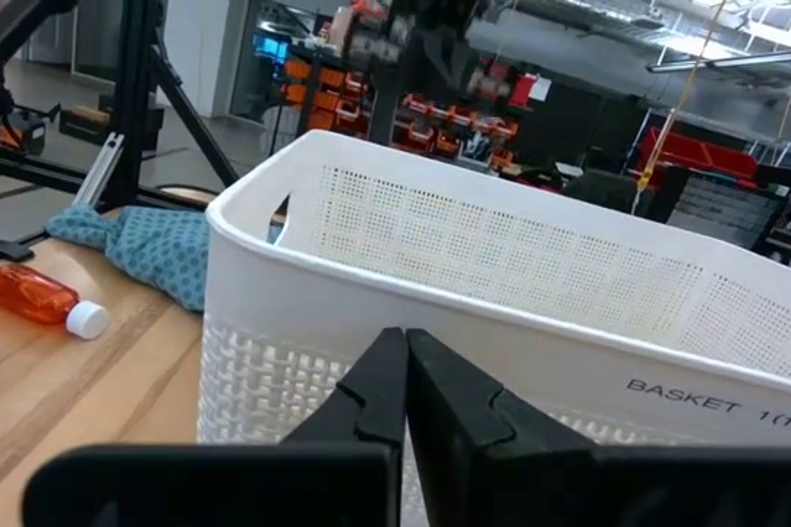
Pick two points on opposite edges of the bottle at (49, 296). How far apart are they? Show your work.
Physical size: about 3.6 cm
Opposite edges: (38, 321), (57, 282)
Size in pixels = sqrt((57 - 38)^2 + (321 - 282)^2) = 43 px
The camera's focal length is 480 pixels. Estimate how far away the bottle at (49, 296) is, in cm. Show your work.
Distance = focal length * physical size / size in pixels = 480 * 3.6 / 43 = 40.2 cm
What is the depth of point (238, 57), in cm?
456.0
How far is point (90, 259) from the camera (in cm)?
53.0
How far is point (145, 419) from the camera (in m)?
0.34
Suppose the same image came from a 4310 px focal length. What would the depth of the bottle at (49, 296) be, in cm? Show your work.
Distance = focal length * physical size / size in pixels = 4310 * 3.6 / 43 = 360.8 cm
